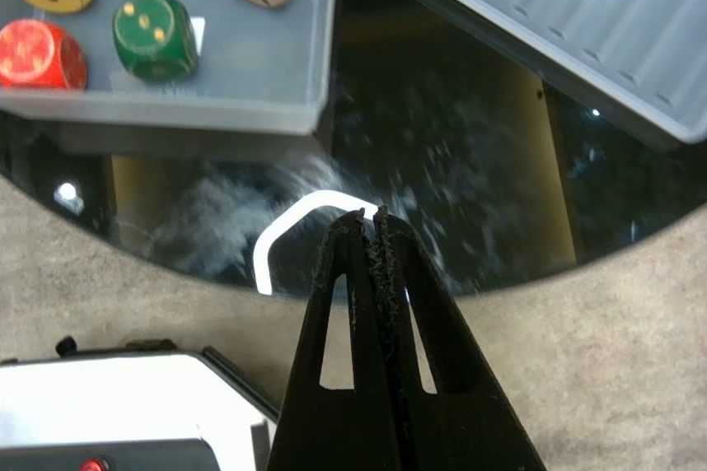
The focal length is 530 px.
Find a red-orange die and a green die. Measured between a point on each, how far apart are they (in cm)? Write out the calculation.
Red-orange die: at (36, 53), depth ~ 39.6 cm
Green die: at (153, 34), depth ~ 40.2 cm
Offset across the image ~ 8.8 cm
Depth offset = 40.2 - 39.6 = 0.6 cm
Distance = sqrt(offset across the image**2 + depth offset**2) = sqrt(8.8**2 + 0.6**2) = 8.8 cm
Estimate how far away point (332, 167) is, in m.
0.417
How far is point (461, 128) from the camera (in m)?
0.416
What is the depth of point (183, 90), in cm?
44.4
